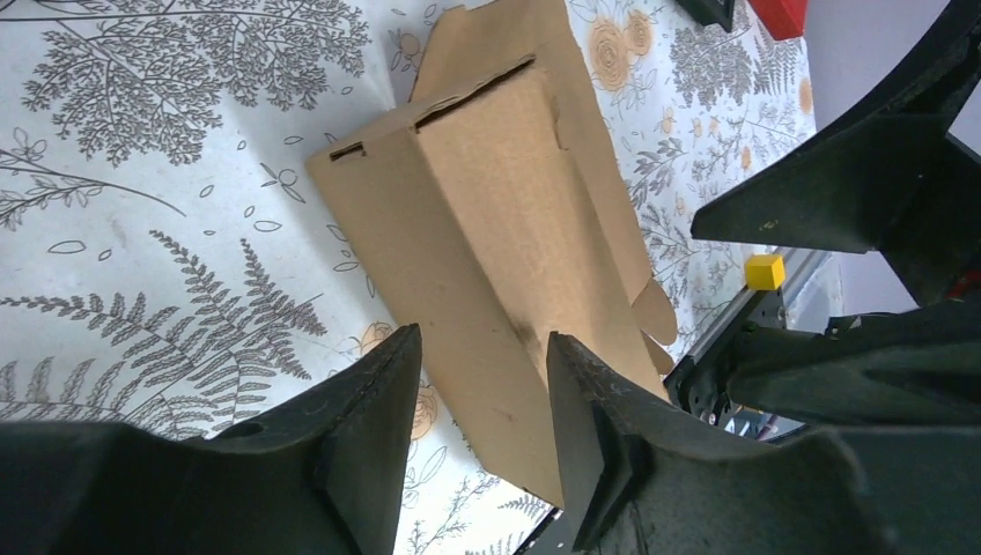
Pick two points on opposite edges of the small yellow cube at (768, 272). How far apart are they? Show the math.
True size ≈ 3.4 cm
Edge pixels: (746, 272), (784, 272)
Apparent size = 784 - 746 = 38 px
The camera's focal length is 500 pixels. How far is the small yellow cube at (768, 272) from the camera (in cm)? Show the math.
Distance = focal length * true size / apparent size = 500 * 3.4 / 38 = 44.7 cm
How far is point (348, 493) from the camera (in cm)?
6.9
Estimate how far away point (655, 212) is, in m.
0.365
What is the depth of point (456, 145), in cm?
13.3
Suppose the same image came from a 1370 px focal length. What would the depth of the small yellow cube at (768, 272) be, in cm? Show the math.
Distance = focal length * true size / apparent size = 1370 * 3.4 / 38 = 122.6 cm
